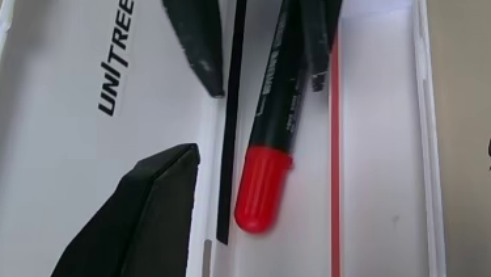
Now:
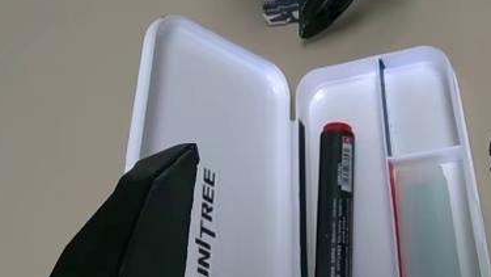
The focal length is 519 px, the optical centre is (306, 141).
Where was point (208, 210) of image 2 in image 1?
[122, 37]
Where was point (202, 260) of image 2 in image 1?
[108, 86]
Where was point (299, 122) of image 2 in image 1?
out of view
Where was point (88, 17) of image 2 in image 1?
out of view
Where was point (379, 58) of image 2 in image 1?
out of view
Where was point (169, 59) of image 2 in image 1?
out of view
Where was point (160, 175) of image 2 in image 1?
on the gripper
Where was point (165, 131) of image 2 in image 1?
out of view
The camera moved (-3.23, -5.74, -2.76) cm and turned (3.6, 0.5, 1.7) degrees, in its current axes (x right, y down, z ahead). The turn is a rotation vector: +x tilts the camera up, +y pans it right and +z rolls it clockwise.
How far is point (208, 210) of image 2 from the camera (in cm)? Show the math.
In image 1: (122, 37)
Lens distortion: small
Corrected for the turn = (122, 37) rotated by (-3.6, -0.5, -1.7) degrees = (116, 76)
Parallax in y = 76 - 210 = -134 px
Pixels from centre = 76 - 141 = -65 px
Depth = (focal length * move down - pixels from centre * move ahead) / parallax = (519 * (-5.74) - (-65) * (-2.76)) / (-134) = (-2979.06 - 179.4) / (-134) = -3158.46 / (-134) = 23.6 cm
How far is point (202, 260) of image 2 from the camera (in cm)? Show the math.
In image 1: (108, 86)
Lens distortion: small
Corrected for the turn = (108, 86) rotated by (-3.6, -0.5, -1.7) degrees = (103, 125)
Parallax in y = 125 - 260 = -135 px
Pixels from centre = 125 - 141 = -16 px
Depth = (focal length * move down - pixels from centre * move ahead) / parallax = (519 * (-5.74) - (-16) * (-2.76)) / (-135) = (-2979.06 - 44.16) / (-135) = -3023.22 / (-135) = 22.4 cm
